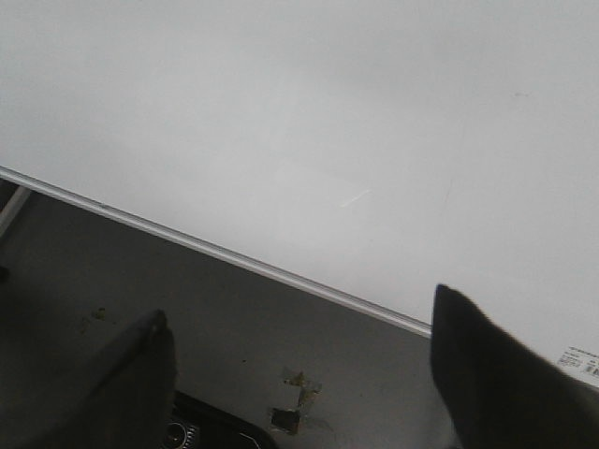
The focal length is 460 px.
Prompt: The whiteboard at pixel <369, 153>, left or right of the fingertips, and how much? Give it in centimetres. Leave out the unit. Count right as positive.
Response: 5.6

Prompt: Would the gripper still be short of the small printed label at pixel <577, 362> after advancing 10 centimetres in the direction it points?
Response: Yes

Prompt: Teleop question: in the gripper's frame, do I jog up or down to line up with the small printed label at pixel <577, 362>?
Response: down

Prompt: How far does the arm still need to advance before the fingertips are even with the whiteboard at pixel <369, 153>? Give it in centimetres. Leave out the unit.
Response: 28.5

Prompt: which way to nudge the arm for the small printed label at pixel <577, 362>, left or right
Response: right

